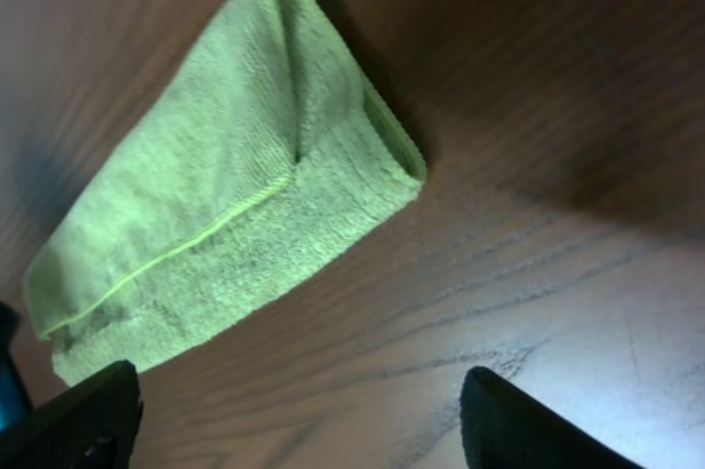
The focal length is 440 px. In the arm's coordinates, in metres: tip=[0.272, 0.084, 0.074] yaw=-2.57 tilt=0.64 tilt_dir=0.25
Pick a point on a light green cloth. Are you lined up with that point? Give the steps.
Light green cloth: at (266, 165)
Spot straight below the gripper: (431, 287)
Error right in the picture ≈ -0.064 m
Error up in the picture ≈ 0.043 m
Picture right, in the arm's axes = (cos(yaw), sin(yaw)) = (cos(-2.57), sin(-2.57)) = (-0.841, -0.541)
Picture up, in the arm's axes = (-sin(yaw), cos(yaw)) = (0.541, -0.841)
Move = error right × picture right + error up × picture up = -0.064 × (-0.841, -0.541) + 0.043 × (0.541, -0.841) = (0.077, -0.002) m
New position = tip + move = (0.272, 0.084) + (0.077, -0.002) = (0.349, 0.082) m
Length of the move = √(0.077² + (-0.002)²) = 0.077 m
Lined up (within 0.02 m)? 0.077 ≥ 0.02, so no
